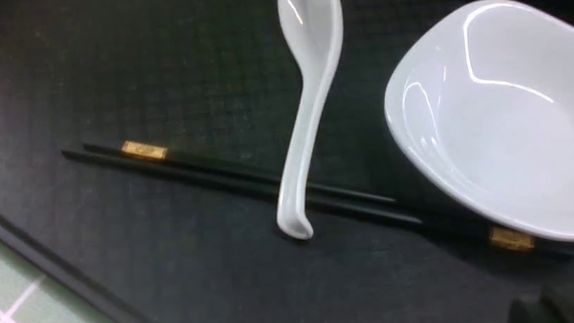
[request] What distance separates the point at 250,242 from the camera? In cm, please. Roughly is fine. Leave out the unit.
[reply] 29
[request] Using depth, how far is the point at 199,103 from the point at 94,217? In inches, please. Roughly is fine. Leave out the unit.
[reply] 3
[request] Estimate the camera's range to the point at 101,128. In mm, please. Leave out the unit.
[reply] 318
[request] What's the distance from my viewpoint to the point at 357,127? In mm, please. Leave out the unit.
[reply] 323
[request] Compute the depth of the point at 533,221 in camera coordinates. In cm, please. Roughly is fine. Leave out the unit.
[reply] 27
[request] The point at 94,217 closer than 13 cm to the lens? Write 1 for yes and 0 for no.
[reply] 0
